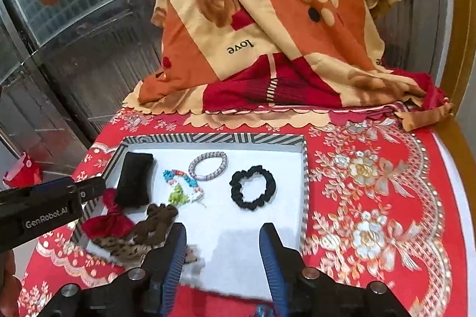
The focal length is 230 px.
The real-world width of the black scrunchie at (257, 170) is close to 6.4 cm.
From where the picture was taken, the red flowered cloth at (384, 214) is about 24.9 cm away.
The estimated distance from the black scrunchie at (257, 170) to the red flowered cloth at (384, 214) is 19.4 cm.
